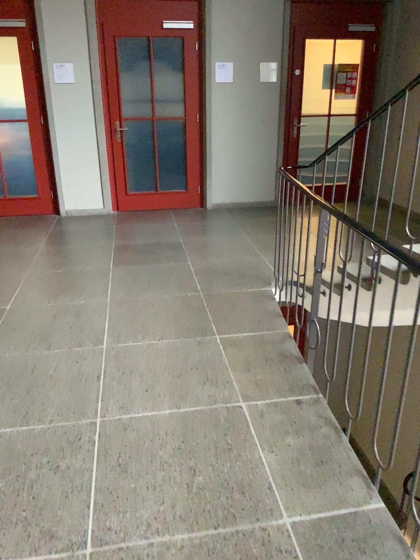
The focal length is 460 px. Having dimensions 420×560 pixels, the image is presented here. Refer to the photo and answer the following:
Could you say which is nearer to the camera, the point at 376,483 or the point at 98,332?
the point at 376,483

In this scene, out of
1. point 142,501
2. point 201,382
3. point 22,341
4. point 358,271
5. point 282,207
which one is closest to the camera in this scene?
point 142,501

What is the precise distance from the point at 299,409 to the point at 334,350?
336 mm

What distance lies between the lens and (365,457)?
6.11ft

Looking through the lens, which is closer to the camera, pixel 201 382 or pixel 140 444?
pixel 140 444

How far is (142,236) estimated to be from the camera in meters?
4.88

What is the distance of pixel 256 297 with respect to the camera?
344 centimetres

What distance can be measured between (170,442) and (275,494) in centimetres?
51

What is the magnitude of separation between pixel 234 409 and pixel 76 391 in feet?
2.64

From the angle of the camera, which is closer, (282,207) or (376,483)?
(376,483)

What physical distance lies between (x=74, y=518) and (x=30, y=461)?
37 cm

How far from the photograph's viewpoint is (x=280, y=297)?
323cm

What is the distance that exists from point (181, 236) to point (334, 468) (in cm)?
334

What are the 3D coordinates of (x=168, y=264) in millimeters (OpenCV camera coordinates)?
(-357, -80, 4078)

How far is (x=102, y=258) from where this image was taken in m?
4.23

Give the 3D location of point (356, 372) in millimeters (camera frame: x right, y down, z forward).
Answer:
(608, 404, 1918)

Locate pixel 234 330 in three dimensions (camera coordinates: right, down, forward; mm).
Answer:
(159, 361, 2969)

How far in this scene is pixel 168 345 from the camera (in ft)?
9.15

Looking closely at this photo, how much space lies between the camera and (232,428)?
2.11 m

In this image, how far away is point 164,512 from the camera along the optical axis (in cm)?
169

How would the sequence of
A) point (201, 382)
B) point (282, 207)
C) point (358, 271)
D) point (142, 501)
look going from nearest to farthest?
point (142, 501), point (358, 271), point (201, 382), point (282, 207)

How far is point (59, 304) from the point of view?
3.33 meters

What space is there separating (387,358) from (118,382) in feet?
4.52
